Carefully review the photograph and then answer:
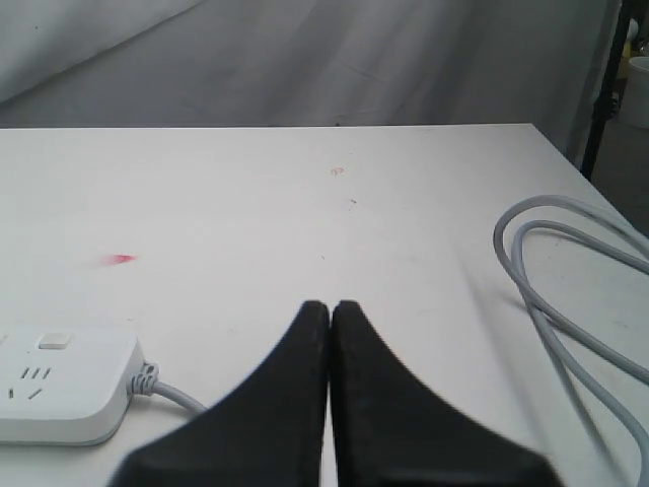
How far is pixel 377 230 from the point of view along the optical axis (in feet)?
1.548

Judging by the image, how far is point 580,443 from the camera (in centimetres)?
29.3

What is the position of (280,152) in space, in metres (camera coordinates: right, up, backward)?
(-0.053, 0.087, -0.609)

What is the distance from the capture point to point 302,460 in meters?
0.054

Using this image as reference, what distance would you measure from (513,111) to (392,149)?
18.94 inches

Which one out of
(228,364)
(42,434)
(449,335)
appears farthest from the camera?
(449,335)

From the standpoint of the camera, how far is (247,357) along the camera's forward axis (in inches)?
13.52

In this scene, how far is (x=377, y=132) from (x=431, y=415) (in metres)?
0.612

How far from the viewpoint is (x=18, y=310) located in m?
0.380

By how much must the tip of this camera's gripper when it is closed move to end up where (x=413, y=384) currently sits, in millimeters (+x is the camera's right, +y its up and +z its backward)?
(13, 8, 40)

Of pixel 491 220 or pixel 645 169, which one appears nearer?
pixel 491 220

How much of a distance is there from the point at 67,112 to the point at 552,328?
88.4 cm

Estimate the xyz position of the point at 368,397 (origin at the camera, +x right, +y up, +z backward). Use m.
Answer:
(0.007, -0.026, -0.074)

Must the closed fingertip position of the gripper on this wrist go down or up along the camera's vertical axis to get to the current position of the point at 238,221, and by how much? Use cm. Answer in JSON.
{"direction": "up", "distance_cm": 3.6}

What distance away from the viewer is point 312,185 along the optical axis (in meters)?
0.542

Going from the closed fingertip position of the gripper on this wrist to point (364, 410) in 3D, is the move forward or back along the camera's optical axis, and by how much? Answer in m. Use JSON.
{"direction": "back", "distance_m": 0.050}

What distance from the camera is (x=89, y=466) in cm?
27.9

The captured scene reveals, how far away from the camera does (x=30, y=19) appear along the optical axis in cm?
81.7

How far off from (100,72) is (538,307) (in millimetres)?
818

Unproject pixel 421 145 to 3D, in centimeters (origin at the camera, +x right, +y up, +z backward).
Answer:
(12.3, 9.9, -62.8)

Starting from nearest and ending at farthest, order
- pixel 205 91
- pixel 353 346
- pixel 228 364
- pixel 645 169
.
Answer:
pixel 353 346, pixel 228 364, pixel 205 91, pixel 645 169

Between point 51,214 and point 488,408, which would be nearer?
point 488,408

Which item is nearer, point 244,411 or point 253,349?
point 244,411

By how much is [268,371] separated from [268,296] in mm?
315

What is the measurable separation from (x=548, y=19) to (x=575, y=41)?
0.069 meters

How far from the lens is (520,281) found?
385 millimetres

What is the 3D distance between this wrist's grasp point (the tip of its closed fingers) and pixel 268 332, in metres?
0.251
